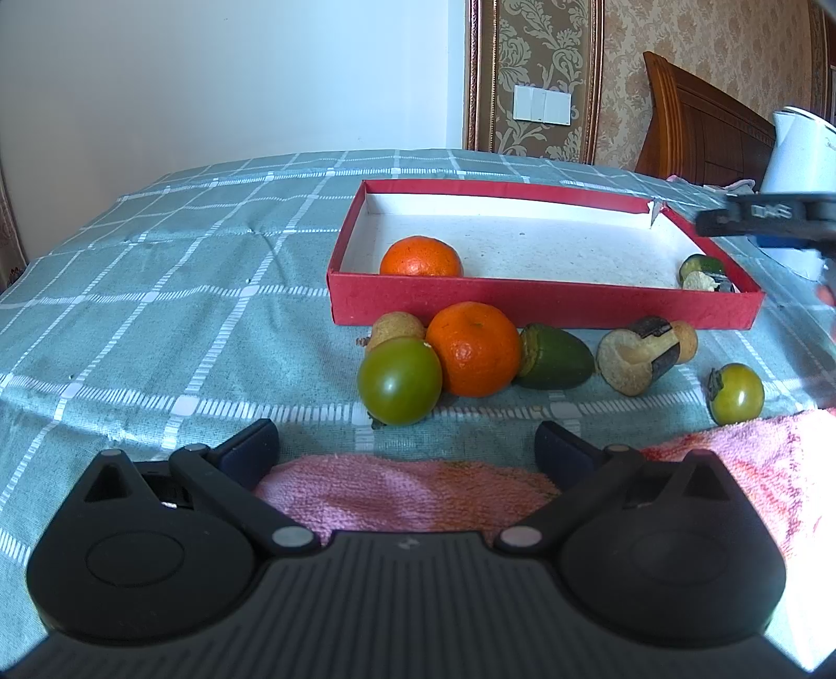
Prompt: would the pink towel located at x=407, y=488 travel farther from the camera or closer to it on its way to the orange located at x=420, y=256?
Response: farther

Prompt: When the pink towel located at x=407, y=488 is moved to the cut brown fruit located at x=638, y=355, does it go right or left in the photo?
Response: right

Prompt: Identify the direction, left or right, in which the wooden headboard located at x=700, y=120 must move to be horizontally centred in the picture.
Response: left

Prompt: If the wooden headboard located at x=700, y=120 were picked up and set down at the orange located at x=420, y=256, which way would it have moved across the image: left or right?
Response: left

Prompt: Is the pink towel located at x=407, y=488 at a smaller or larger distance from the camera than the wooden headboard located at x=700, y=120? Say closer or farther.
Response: closer

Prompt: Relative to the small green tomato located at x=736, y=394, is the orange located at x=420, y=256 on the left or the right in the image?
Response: left

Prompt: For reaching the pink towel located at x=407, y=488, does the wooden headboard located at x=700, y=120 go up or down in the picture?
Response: down

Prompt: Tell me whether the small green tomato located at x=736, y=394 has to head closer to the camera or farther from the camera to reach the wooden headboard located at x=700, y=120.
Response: farther

